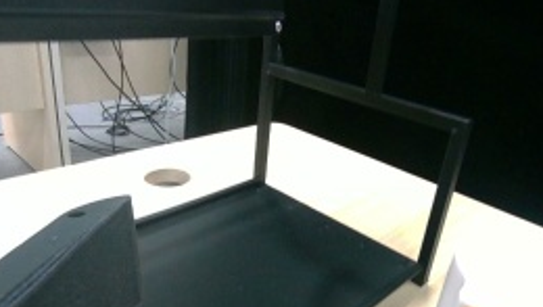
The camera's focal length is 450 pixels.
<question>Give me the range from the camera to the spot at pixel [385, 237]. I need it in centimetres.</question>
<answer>43.1 centimetres</answer>
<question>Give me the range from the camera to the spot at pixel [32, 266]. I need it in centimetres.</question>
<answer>6.7 centimetres</answer>
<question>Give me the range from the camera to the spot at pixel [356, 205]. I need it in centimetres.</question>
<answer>48.9 centimetres</answer>
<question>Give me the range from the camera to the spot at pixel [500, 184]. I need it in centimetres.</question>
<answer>101.0 centimetres</answer>
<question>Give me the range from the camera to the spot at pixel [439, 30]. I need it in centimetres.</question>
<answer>109.4 centimetres</answer>
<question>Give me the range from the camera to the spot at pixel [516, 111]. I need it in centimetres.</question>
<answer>96.7 centimetres</answer>
